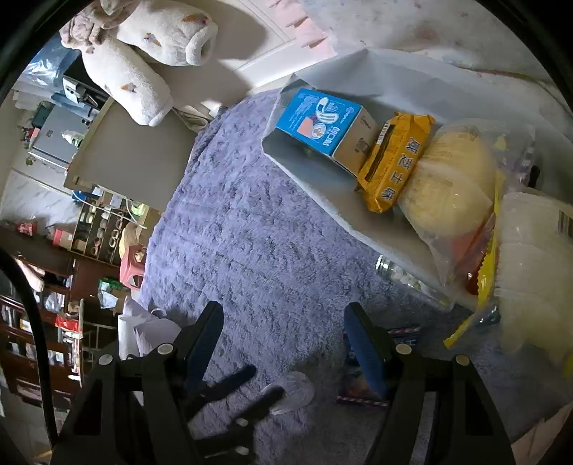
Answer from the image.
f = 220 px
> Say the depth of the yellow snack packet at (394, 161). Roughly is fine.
14 cm.
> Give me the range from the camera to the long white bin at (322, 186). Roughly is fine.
19 cm.
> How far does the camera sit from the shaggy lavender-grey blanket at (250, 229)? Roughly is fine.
34 cm.
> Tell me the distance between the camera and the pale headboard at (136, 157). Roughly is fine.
55 cm.
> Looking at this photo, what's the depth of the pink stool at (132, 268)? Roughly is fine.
124 cm.
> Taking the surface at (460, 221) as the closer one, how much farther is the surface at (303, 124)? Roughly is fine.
11 cm.
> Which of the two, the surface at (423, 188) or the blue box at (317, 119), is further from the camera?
The blue box at (317, 119).
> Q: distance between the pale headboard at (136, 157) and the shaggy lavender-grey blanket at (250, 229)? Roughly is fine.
55 cm.
